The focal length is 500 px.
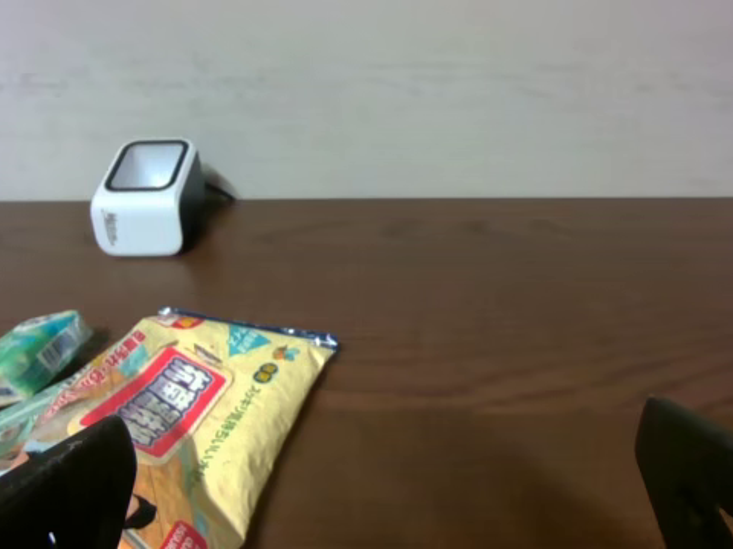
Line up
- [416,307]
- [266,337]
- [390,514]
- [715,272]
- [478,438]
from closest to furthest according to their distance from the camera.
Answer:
1. [390,514]
2. [478,438]
3. [266,337]
4. [416,307]
5. [715,272]

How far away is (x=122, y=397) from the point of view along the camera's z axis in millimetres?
259

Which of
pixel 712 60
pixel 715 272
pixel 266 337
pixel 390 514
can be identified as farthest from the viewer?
pixel 712 60

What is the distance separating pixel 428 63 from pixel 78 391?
1.495 ft

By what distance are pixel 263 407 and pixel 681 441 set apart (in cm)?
23.8

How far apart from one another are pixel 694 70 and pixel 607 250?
0.769 feet

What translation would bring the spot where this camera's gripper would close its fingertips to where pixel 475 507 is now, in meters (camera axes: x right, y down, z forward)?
(0.056, 0.087, 0.162)

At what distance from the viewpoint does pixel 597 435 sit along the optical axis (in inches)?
11.58

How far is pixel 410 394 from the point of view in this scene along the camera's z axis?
0.329 metres

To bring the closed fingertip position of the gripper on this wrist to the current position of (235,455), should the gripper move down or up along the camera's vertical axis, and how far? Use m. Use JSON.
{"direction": "down", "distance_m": 0.059}

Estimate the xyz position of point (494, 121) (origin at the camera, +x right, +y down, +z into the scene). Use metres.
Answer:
(0.146, -0.175, 0.563)

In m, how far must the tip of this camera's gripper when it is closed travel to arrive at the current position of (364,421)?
0.222

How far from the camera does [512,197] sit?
606 millimetres

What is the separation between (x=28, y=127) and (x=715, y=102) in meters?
0.791

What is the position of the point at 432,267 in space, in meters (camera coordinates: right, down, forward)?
(0.063, -0.006, 0.467)

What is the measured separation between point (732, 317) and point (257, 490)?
38.2cm

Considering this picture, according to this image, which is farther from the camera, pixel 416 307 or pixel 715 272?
pixel 715 272

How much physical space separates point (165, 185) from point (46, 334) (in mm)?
199

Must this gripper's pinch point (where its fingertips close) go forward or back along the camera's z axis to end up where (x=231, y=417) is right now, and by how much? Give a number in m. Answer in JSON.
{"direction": "forward", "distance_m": 0.181}

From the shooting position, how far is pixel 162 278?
463 mm

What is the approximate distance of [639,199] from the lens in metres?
0.592

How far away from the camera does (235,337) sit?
331 millimetres

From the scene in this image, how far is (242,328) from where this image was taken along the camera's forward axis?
345 millimetres

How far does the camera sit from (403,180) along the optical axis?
0.602 meters

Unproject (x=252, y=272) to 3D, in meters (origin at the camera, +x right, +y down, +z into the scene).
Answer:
(-0.107, -0.002, 0.469)

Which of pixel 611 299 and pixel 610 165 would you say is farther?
pixel 610 165

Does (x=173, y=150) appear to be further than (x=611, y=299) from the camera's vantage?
Yes
